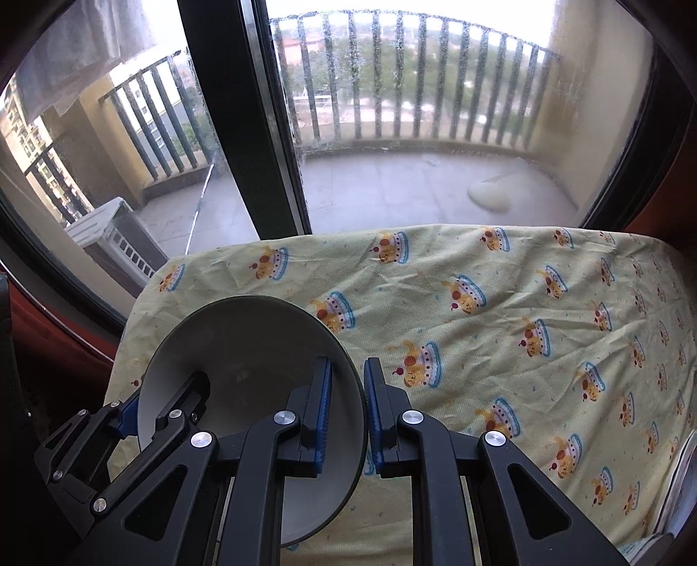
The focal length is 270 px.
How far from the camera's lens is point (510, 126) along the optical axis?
33.4cm

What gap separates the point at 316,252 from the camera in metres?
0.26

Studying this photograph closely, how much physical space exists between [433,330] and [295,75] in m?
0.36

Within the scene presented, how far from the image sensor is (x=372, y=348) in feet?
0.68

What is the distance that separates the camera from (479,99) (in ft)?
0.98

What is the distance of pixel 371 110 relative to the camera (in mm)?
327

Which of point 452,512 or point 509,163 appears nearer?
point 452,512

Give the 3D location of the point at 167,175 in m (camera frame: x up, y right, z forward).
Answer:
(1.002, -1.451, 1.658)

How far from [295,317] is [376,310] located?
0.331ft

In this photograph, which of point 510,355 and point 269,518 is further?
point 510,355

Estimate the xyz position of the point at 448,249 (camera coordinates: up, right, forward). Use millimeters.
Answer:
(48, 100, 247)

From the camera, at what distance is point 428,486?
0.168 feet

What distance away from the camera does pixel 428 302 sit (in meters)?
0.22

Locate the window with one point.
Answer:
(414, 131)

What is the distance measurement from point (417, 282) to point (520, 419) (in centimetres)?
15.0

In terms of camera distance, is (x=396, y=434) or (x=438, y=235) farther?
(x=438, y=235)

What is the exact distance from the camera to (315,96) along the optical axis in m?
0.30

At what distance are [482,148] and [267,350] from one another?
0.48 metres
